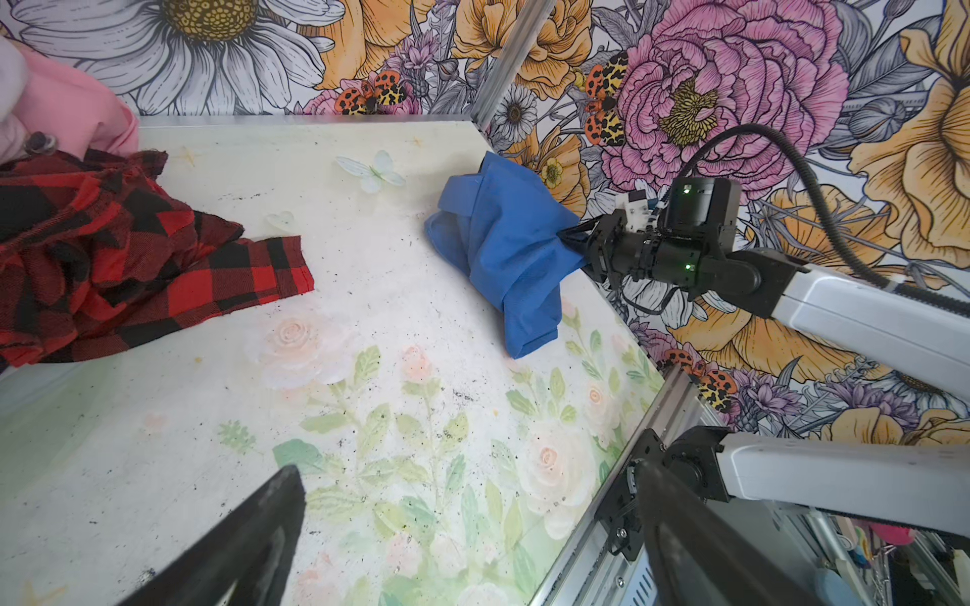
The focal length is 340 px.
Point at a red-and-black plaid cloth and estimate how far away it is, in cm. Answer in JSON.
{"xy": [119, 268], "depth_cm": 27.6}
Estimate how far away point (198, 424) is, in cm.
31.9
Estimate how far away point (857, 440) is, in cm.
58.1
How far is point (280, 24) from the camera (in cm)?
47.7
